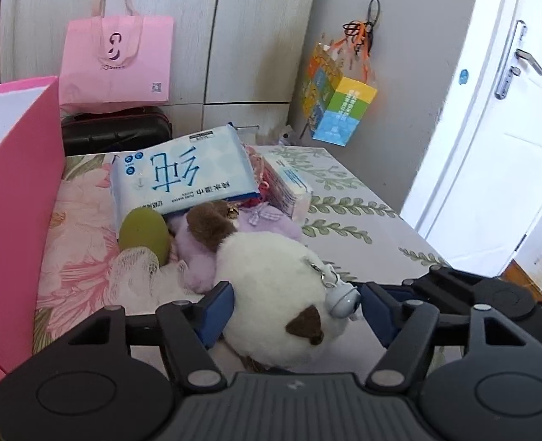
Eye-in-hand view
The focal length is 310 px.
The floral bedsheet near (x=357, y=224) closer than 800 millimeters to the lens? yep
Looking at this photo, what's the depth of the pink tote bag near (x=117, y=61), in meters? approx. 0.677 meters
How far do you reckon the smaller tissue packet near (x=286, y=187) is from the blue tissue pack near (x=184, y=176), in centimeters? approx. 9.0 centimeters
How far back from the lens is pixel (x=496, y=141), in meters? approx. 0.663 meters
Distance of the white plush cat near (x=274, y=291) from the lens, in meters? approx. 0.143 meters
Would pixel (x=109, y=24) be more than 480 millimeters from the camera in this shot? yep
